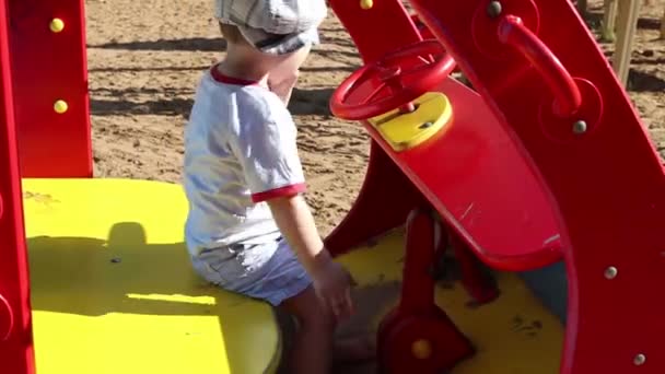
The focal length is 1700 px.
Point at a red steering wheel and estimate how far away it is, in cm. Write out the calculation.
Pixel: (392, 81)
Edge pixels: (330, 110), (447, 54)
Span in the image = √((447 - 330)² + (110 - 54)²) = 130 px
Real span ≈ 25.3 cm
Depth = focal length × real span / span in the image = 1700 × 25.3 / 130 = 330.8 cm
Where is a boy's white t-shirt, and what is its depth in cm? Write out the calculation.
Pixel: (236, 163)
Edge pixels: (230, 244), (243, 82)
Span in the image = √((243 - 230)² + (244 - 82)²) = 163 px
Real span ≈ 28.9 cm
Depth = focal length × real span / span in the image = 1700 × 28.9 / 163 = 301.4 cm
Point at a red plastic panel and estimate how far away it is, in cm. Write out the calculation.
Pixel: (481, 186)
Edge pixels: (370, 88), (543, 265)
Span in the image = √((543 - 370)² + (265 - 88)²) = 248 px
Real span ≈ 45.1 cm
Depth = focal length × real span / span in the image = 1700 × 45.1 / 248 = 309.2 cm
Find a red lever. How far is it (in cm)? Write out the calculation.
Pixel: (543, 63)
Edge pixels: (504, 16), (578, 108)
Span in the image = √((578 - 504)² + (108 - 16)²) = 118 px
Real span ≈ 17.0 cm
Depth = focal length × real span / span in the image = 1700 × 17.0 / 118 = 244.9 cm
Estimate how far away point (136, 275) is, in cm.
322.5
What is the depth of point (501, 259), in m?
2.824
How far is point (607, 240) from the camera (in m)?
2.594
